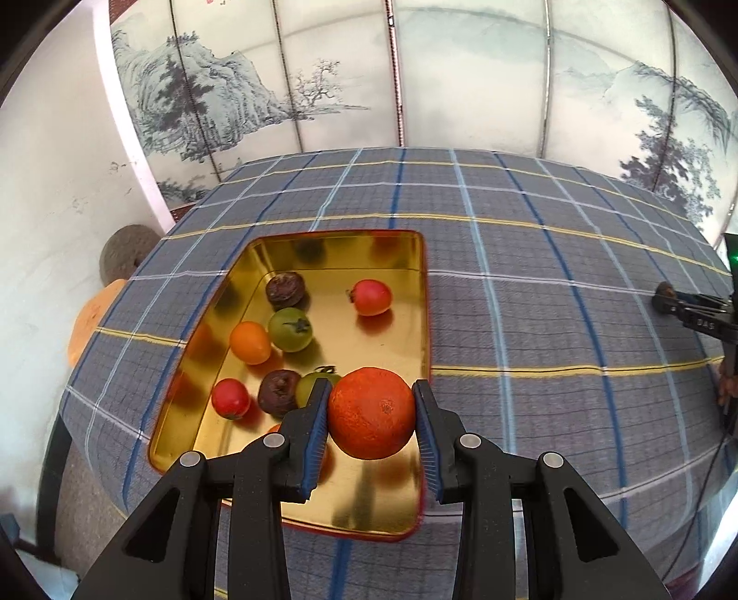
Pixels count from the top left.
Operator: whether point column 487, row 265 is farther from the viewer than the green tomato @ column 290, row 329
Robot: Yes.
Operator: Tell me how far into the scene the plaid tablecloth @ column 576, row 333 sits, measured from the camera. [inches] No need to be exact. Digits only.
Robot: 8
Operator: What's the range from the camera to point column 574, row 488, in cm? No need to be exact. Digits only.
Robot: 5
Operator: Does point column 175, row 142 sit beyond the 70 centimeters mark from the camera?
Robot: Yes.
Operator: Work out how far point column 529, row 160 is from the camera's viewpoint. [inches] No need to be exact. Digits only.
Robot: 20
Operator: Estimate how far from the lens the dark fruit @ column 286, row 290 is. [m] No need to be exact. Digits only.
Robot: 0.25
